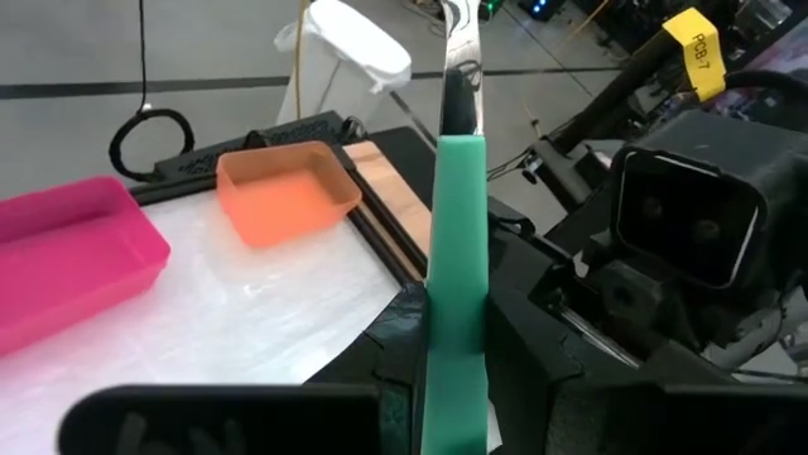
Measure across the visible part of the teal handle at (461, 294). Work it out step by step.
True size ≈ 1.3 cm
Opposite edges: (429, 294), (486, 295)
Size in the image = √((486 − 429)² + (295 − 294)²) = 57 px
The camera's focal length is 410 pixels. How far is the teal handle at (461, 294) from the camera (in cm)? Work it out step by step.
Distance = focal length × true size / size in the image = 410 × 1.3 / 57 = 9.4 cm
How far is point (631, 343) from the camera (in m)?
0.154
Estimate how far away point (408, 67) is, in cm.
169.1
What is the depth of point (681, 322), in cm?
14.7
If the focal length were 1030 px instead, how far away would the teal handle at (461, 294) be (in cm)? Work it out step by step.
Distance = focal length × true size / size in the image = 1030 × 1.3 / 57 = 23.5 cm
